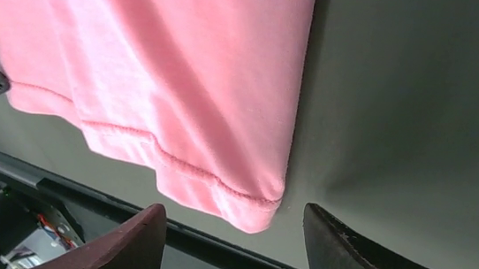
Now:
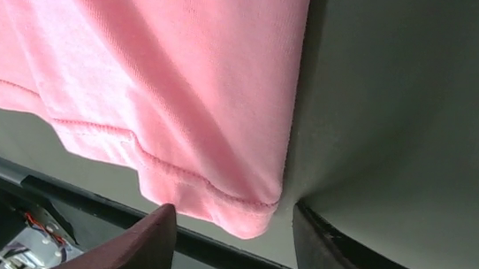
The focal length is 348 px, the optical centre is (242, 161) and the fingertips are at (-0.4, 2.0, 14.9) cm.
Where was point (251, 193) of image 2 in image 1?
[257, 190]
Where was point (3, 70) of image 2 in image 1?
[38, 76]
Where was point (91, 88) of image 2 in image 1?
[118, 94]
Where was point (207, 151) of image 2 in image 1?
[219, 151]
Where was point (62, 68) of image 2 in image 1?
[94, 75]
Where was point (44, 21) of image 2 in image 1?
[84, 35]
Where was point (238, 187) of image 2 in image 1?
[245, 184]
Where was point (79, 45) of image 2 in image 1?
[112, 56]
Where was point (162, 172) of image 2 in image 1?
[178, 170]
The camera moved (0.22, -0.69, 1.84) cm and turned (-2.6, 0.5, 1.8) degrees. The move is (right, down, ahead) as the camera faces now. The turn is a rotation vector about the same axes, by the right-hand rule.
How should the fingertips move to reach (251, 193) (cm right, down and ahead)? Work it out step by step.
Same point in image 1: (257, 190)
Lens distortion: small
With the camera's turn undone = (257, 190) rotated by (2.6, -0.5, -1.8) degrees = (255, 174)
Parallax in y = 174 - 193 = -19 px
Pixels from centre = 174 - 161 = 13 px
Depth = (focal length * move down - pixels from centre * move ahead) / parallax = (348 * (-0.69) - 13 * 1.84) / (-19) = (-240.12 - 23.92) / (-19) = -264.04 / (-19) = 13.9 cm
Right of the camera = (x - centre x) * depth / focal length = (251 - 242) * 13.9 / 348 = 0.4 cm
Down from the camera = (y - centre y) * depth / focal length = (193 - 161) * 13.9 / 348 = 1.3 cm
From the fingertips = (right, down, depth) - fingertips = (0.4, 1.3, 13.9) - (-0.4, 2.0, 14.9) = (0.8, -0.7, -1.0) cm
Between the fingers? maybe
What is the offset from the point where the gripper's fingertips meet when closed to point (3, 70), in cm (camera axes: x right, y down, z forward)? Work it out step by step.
Same point in image 1: (38, 76)
Lens distortion: small
With the camera's turn undone = (38, 76) rotated by (2.6, -0.5, -1.8) degrees = (29, 65)
Parallax in x = 29 - 3 = 26 px
Pixels from centre = 29 - 242 = -213 px
Depth = (focal length * move right - pixels from centre * move ahead) / parallax = (348 * 0.22 - (-213) * 1.84) / 26 = (76.56 - (-391.92)) / 26 = 468.48 / 26 = 18.0 cm
Right of the camera ~ -12.6 cm
Down from the camera ~ -4.8 cm
From the fingertips = (right, down, depth) - fingertips = (-12.6, -4.8, 18.0) - (-0.4, 2.0, 14.9) = (-12.2, -6.8, 3.1) cm
Between the fingers? no
